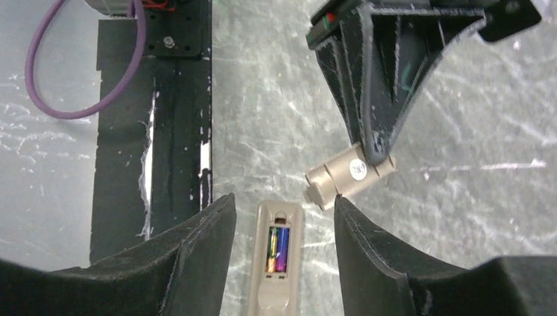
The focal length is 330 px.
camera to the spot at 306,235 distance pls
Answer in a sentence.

Seen from the camera, the spot at 306,235 lies at a depth of 0.358 meters.

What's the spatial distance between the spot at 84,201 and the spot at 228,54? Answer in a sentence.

The distance from the spot at 84,201 to the spot at 228,54 is 0.227 meters.

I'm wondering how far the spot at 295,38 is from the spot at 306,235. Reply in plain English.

Straight-line distance, the spot at 306,235 to the spot at 295,38: 0.245 meters.

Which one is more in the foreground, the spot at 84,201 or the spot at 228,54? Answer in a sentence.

From the camera's viewpoint, the closer of the spot at 84,201 and the spot at 228,54 is the spot at 84,201.

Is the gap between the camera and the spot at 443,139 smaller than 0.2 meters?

No.

